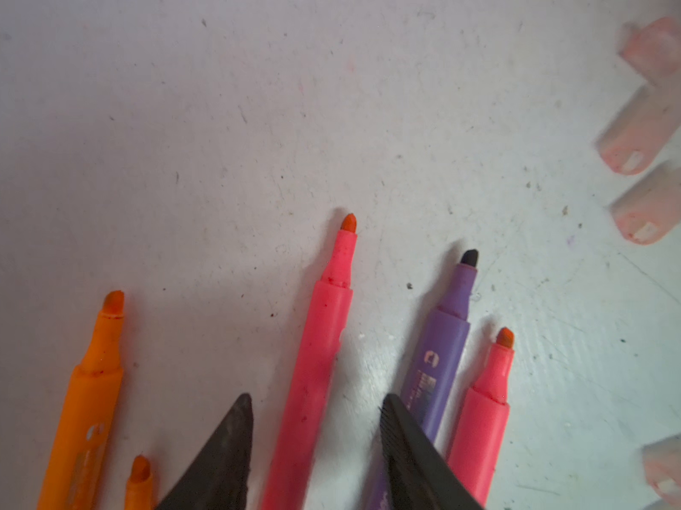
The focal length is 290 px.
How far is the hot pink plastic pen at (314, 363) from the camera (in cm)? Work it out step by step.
Actual size: about 1.3 cm
Endpoints: (296, 359), (332, 368)
Apparent size = sqrt((332 - 296)^2 + (368 - 359)^2) = 37 px
Depth = focal length * actual size / apparent size = 290 * 1.3 / 37 = 10.2 cm
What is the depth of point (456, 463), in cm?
11.2
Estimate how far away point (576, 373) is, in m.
0.12
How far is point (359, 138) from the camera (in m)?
0.12
